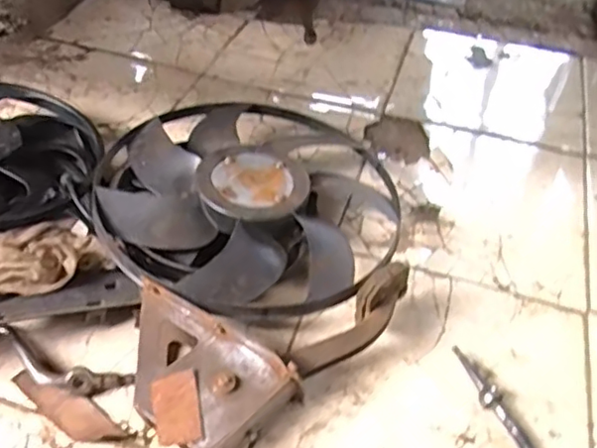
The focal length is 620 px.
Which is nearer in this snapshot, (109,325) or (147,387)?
(147,387)

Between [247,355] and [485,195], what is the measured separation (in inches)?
21.23

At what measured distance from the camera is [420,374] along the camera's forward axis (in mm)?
822

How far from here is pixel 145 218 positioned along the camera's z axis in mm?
862

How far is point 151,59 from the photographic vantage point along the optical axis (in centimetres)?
130.5

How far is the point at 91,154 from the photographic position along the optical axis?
1033mm

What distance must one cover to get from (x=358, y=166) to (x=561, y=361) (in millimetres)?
468

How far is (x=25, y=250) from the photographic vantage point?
0.832 m

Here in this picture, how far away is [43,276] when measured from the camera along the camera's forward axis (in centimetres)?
80.5

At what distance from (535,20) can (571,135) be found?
1.408 ft

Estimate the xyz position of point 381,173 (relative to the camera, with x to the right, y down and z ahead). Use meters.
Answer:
(0.138, -0.083, 1.030)

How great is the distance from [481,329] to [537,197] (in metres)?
0.308

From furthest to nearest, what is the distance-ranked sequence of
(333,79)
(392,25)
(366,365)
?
(392,25) → (333,79) → (366,365)

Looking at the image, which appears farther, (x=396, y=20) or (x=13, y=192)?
(x=396, y=20)

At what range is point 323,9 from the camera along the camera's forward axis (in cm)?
145.6

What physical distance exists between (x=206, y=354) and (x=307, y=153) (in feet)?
1.561

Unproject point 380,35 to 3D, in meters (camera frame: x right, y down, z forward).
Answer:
(0.186, -0.428, 1.404)

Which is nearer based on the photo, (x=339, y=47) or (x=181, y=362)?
(x=181, y=362)

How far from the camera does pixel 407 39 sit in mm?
1390

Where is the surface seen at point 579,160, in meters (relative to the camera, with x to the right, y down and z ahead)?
(0.506, -0.115, 1.114)

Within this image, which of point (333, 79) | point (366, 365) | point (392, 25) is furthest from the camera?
point (392, 25)

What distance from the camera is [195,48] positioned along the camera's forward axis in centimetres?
135.5

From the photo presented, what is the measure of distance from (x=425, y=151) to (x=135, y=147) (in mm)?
521
